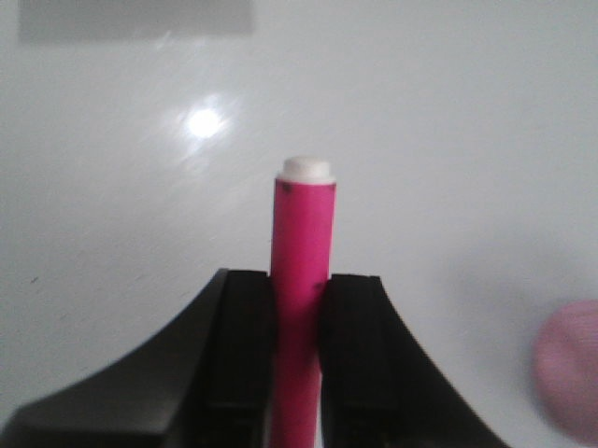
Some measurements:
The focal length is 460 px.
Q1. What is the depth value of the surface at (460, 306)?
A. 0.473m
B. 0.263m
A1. B.

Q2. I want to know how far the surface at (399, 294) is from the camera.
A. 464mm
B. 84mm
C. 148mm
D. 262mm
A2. D.

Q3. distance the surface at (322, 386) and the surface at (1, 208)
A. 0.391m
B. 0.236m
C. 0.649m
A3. B.

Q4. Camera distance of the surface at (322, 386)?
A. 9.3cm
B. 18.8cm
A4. A.

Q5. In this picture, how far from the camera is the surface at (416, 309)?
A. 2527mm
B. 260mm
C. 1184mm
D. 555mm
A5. B.

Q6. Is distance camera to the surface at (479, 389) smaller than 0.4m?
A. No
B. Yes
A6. B.

